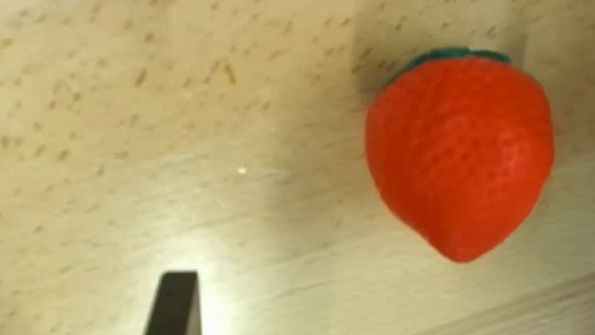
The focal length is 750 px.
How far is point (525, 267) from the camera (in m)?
0.226
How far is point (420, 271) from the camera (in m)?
0.221
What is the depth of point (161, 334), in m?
0.127
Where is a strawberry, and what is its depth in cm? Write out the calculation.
Position in the image: (460, 150)
Edges: (399, 220), (523, 71)
Apparent size = sqrt((523 - 399)**2 + (220 - 71)**2) = 194 px
True size ~ 4.3 cm
Depth = focal length * true size / apparent size = 750 * 4.3 / 194 = 16.6 cm
